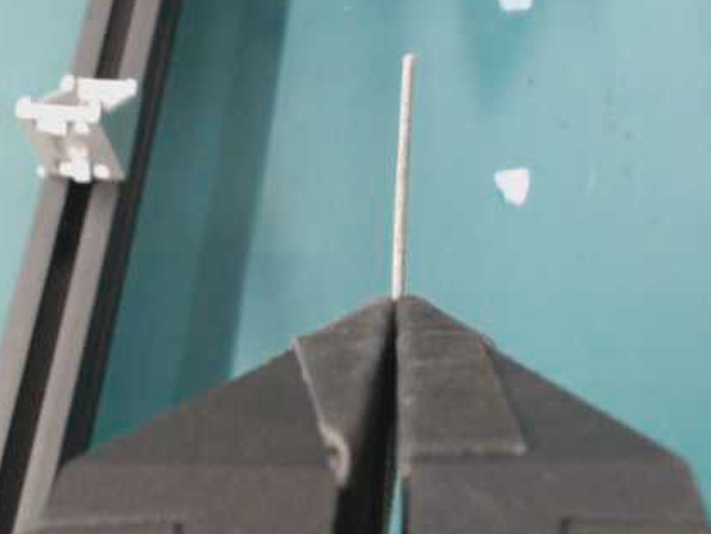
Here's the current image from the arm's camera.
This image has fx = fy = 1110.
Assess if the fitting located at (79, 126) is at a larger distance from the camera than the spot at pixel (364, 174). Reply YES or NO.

NO

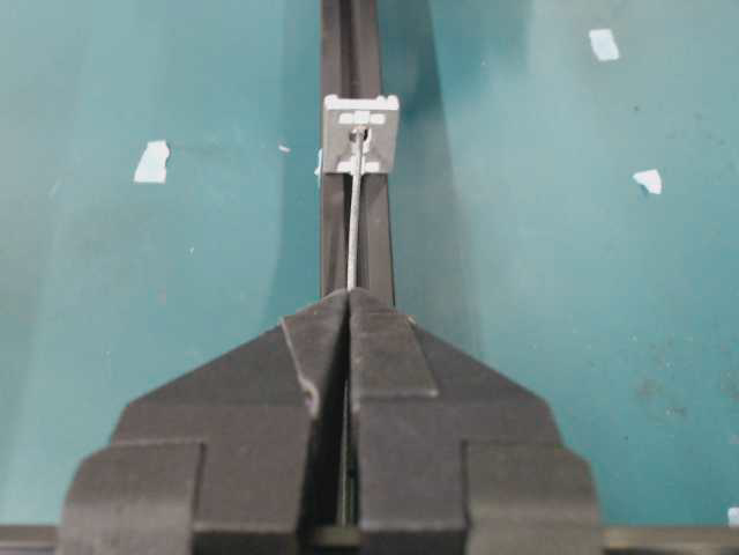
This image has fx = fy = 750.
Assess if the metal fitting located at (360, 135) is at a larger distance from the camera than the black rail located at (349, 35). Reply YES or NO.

NO

